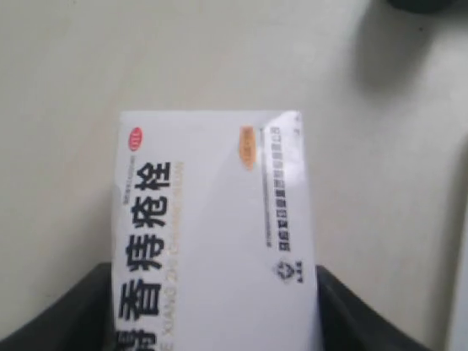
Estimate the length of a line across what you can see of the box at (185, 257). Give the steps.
Physical size ≈ 4.8 cm
Opposite edges: (112, 257), (314, 257)
Apparent size = 314 - 112 = 202 px
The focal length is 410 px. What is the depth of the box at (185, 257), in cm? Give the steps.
Depth = focal length · physical size / apparent size = 410 · 4.8 / 202 = 9.7 cm
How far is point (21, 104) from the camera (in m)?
0.18
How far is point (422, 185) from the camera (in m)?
0.15
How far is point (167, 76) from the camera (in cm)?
18.2
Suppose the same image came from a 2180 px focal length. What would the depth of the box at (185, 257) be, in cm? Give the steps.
Depth = focal length · physical size / apparent size = 2180 · 4.8 / 202 = 51.8 cm
